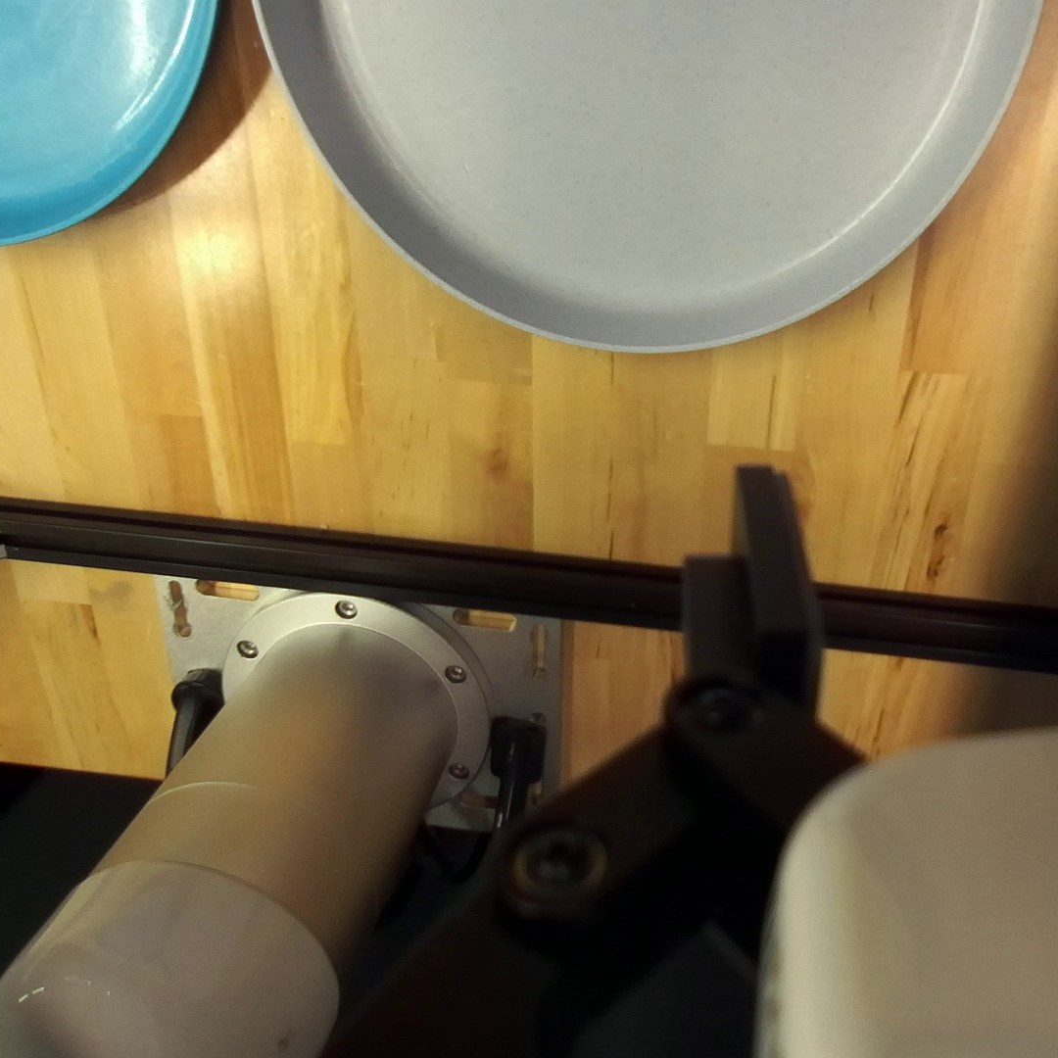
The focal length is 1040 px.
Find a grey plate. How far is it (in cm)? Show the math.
Location: (636, 163)
Edge pixels: (336, 176), (966, 176)
Size in the image = 966 − 336 = 630 px
Actual size ≈ 21.4 cm
Distance from the camera = focal length × actual size / size in the image = 1040 × 21.4 / 630 = 35.3 cm
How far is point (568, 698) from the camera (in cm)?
47.9
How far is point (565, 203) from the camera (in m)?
0.375
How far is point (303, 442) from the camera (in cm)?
43.7
